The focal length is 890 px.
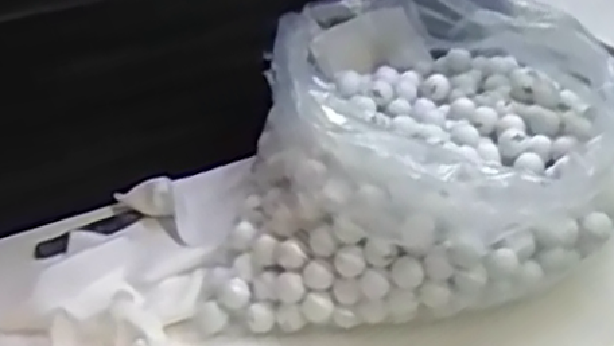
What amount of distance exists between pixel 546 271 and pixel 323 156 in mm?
128

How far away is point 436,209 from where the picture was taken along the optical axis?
425 mm

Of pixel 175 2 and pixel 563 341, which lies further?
pixel 175 2

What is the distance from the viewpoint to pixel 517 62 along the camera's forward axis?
1.881 feet

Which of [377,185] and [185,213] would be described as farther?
[185,213]

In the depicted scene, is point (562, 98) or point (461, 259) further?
point (562, 98)

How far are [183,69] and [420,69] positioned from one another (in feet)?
0.512

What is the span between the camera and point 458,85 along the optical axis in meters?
0.550

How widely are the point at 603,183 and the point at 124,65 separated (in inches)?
12.18

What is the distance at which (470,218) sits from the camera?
0.419m

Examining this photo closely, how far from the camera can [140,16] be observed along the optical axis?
538 mm

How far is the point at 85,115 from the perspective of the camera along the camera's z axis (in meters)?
0.573

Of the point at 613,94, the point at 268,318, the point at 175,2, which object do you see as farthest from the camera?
the point at 175,2

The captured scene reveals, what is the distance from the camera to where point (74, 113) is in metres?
0.570

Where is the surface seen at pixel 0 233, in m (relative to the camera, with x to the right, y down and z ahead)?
(-0.182, 0.036, 0.559)

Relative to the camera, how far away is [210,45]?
58.4 centimetres

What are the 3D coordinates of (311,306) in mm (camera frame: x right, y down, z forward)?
(3, 69, 462)

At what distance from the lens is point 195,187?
0.588m

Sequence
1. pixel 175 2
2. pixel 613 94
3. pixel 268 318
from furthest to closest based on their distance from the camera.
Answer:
pixel 175 2 > pixel 268 318 > pixel 613 94

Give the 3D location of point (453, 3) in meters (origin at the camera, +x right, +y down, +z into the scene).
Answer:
(0.094, -0.109, 0.565)

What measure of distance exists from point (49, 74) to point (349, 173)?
21.0cm

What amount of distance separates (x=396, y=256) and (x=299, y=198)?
0.194 ft

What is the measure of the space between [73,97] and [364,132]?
8.72 inches
